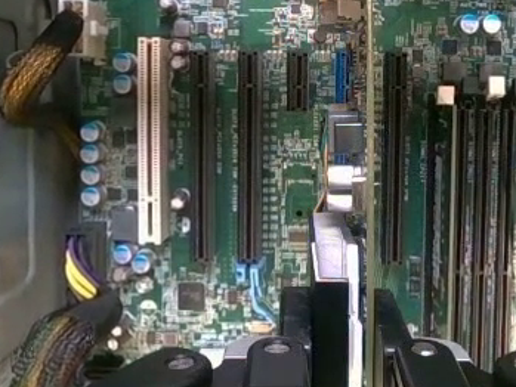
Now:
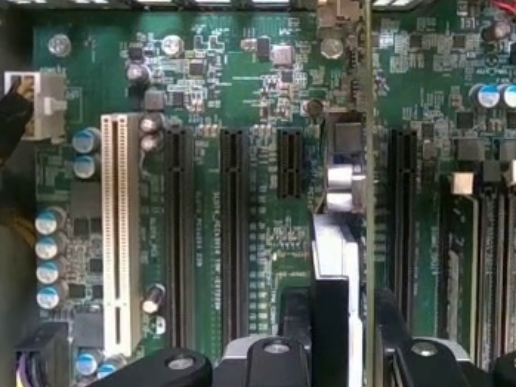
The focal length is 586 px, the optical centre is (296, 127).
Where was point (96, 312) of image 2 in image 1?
[131, 211]
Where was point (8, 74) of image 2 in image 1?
[61, 0]
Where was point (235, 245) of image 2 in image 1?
[251, 154]
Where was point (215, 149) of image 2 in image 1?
[233, 72]
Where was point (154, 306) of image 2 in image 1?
[181, 203]
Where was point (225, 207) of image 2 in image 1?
[242, 120]
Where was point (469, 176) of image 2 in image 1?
[451, 88]
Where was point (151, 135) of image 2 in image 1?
[180, 55]
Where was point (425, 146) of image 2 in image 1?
[415, 70]
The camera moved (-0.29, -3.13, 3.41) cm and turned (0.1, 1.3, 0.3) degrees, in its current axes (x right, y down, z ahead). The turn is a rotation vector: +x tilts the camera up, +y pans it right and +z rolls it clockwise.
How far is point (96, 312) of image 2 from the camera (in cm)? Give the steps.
In image 1: (131, 211)
Lens distortion: small
Corrected for the turn = (131, 211) rotated by (-0.1, -1.3, -0.3) degrees = (117, 214)
Disparity in y = 214 − 312 = -98 px
Pixels from centre = 214 − 127 = 87 px
Depth = (focal length × move down − pixels from centre × move ahead) ÷ disparity = (586 × (-3.13) − 87 × 3.41) ÷ (-98) = (-1834.18 − 296.67) ÷ (-98) = -2130.85 ÷ (-98) = 21.7 cm
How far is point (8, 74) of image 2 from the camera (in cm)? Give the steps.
In image 1: (61, 0)
Lens distortion: small
Corrected for the turn = (61, 0) rotated by (-0.1, -1.3, -0.3) degrees = (45, 1)
Disparity in y = 1 − 74 = -73 px
Pixels from centre = 1 − 127 = -126 px
Depth = (focal length × move down − pixels from centre × move ahead) ÷ disparity = (586 × (-3.13) − (-126) × 3.41) ÷ (-73) = (-1834.18 − (-429.66)) ÷ (-73) = -1404.52 ÷ (-73) = 19.2 cm
